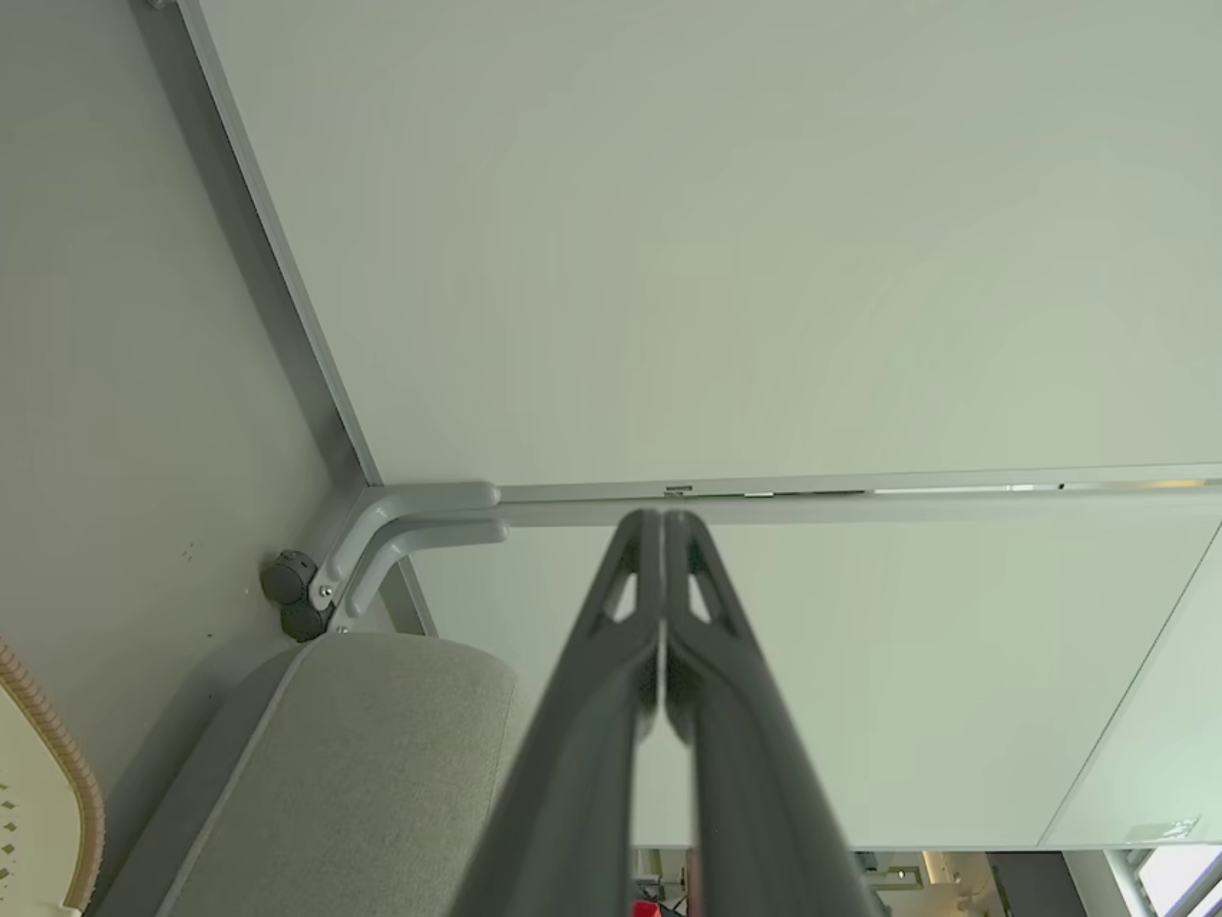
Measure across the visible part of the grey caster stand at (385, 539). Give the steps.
Real span: about 29.8 cm
Opposite edges: (272, 600), (490, 485)
Span in the image = sqrt((490 - 272)^2 + (600 - 485)^2) = 246 px
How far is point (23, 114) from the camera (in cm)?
53.1
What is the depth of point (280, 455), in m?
0.860
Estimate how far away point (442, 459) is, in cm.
93.0
